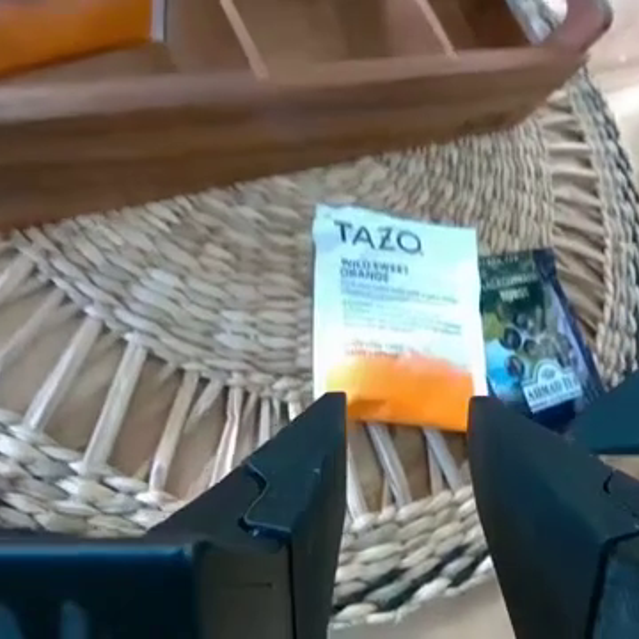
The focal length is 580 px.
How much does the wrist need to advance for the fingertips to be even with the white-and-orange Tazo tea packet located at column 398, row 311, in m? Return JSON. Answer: {"estimate_m": 0.097}
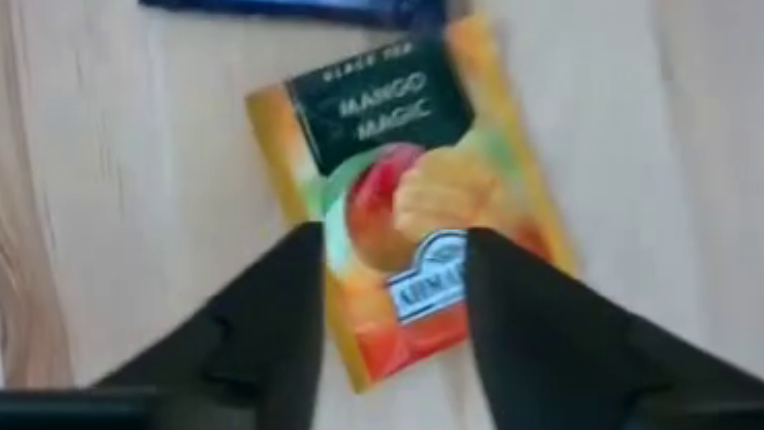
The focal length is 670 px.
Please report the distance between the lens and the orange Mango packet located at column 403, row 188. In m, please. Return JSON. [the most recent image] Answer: {"estimate_m": 0.160}
